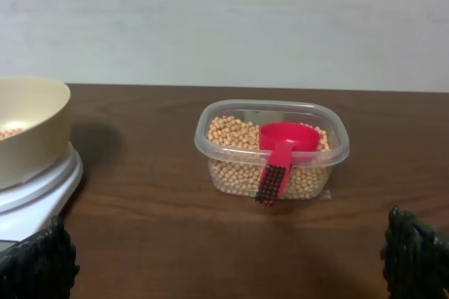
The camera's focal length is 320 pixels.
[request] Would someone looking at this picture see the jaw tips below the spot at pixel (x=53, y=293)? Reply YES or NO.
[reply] NO.
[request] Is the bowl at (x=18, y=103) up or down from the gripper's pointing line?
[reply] down
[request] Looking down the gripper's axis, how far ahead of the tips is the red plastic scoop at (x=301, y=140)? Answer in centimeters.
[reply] 24.2
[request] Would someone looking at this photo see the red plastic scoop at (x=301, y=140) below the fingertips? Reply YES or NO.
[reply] NO.
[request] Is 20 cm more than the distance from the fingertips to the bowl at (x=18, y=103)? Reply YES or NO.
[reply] NO.
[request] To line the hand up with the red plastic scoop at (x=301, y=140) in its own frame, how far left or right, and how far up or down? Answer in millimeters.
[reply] 85 to the right, 78 down
